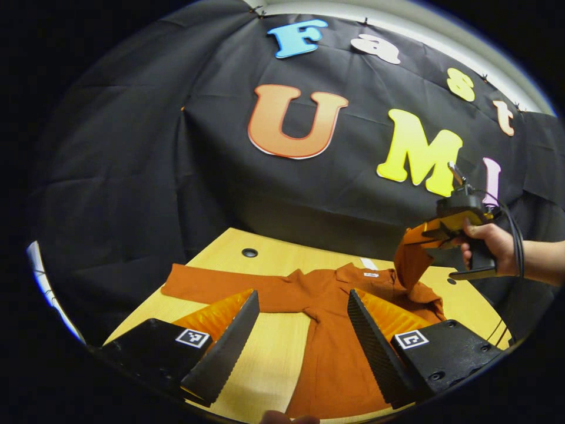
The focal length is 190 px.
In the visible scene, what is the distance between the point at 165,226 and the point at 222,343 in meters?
0.711

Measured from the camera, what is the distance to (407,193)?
54.0 centimetres

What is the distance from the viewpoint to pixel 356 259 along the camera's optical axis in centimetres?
66.1

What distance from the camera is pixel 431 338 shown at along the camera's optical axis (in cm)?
4.5

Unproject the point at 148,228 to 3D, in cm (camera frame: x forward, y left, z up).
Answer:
(59.4, 52.5, -6.8)

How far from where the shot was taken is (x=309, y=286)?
1.510 ft

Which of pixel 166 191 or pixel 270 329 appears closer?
pixel 270 329

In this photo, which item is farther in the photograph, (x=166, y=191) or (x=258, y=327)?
(x=166, y=191)

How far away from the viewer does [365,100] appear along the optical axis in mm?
492

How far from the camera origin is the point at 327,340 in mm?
288

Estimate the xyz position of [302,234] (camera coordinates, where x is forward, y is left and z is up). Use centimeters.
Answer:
(68.8, -7.4, -9.3)

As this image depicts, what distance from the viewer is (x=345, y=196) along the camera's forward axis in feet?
1.917

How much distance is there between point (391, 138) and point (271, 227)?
56.4cm

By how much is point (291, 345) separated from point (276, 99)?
29.87 inches

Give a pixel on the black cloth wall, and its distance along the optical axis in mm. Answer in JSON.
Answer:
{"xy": [168, 177], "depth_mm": 586}

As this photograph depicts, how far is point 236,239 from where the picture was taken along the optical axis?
0.682 m

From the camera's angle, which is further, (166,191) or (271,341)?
(166,191)

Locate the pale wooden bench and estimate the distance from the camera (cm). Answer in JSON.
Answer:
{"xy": [269, 353], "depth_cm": 25.1}

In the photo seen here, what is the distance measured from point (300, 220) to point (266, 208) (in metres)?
0.130
